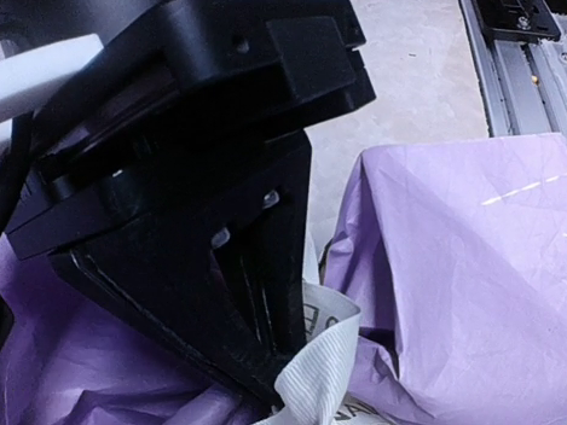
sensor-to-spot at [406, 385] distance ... 10.5 centimeters
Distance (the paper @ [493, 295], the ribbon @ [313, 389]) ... 6.4 centimeters
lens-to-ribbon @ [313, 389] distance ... 9.9 centimeters
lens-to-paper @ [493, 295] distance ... 11.9 centimeters
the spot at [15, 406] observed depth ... 10.9 centimeters
